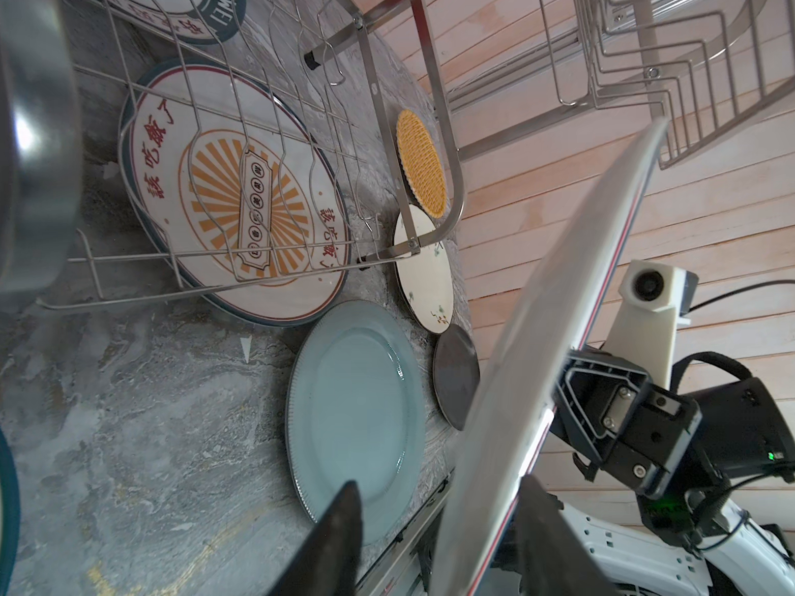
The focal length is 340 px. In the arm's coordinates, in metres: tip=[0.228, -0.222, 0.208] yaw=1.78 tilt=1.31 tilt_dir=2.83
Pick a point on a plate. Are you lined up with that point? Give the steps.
Plate: at (196, 213)
Spot straight below the gripper: (87, 508)
Offset right in the image ≈ -0.012 m (as if seen from straight overhead; perspective puts the point's pixel right of the landing spot)
Offset up in the image ≈ 0.172 m
Image right, in the arm's axes = (cos(yaw), sin(yaw)) = (cos(1.78), sin(1.78)) = (-0.208, 0.978)
Image up, in the arm's axes = (-sin(yaw), cos(yaw)) = (-0.978, -0.208)
Move = offset right × image right + offset up × image up = -0.012 × (-0.208, 0.978) + 0.172 × (-0.978, -0.208) = (-0.166, -0.048) m
New position = tip + move = (0.228, -0.222) + (-0.166, -0.048) = (0.062, -0.270) m
Distance to move = √((-0.166)² + (-0.048)²) = 0.173 m
Lined up (within 0.02 m)? 0.173 ≥ 0.02, so no
